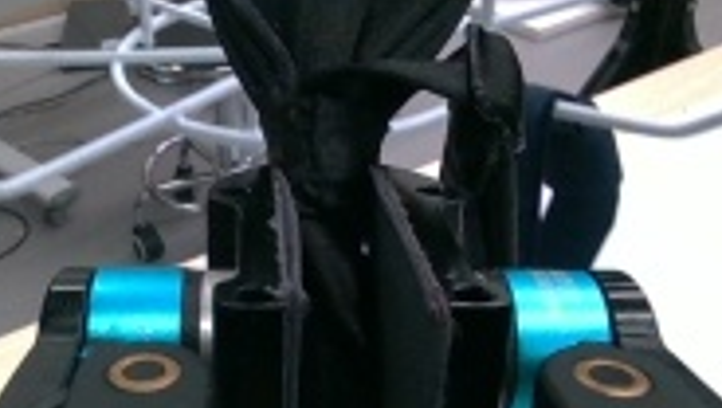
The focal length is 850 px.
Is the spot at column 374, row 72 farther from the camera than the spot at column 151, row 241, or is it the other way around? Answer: The spot at column 151, row 241
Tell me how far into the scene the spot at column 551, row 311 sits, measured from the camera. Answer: About 8.2 cm
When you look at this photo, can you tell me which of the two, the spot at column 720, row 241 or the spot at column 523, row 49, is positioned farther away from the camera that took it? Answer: The spot at column 523, row 49
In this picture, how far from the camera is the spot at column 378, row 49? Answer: About 9.1 cm
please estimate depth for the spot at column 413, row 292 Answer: About 8.2 cm
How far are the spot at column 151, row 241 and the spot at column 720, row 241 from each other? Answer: About 114.5 cm
